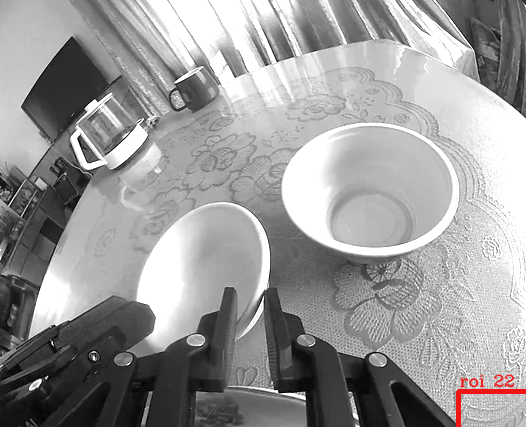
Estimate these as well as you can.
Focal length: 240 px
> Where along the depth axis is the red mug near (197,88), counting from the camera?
about 47.2 cm
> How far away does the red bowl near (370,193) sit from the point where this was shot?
about 18.3 cm
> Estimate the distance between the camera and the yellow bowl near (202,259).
about 18.6 cm
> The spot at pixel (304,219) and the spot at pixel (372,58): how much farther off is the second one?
about 24.8 cm
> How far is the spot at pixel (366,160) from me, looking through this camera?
about 17.0 cm
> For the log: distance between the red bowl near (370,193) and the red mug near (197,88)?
about 46.0 cm
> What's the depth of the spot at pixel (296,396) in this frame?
about 8.3 cm
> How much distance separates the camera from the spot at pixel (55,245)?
about 222.1 cm
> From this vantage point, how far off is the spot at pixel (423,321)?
about 11.2 cm
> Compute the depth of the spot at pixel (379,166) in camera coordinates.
about 16.7 cm
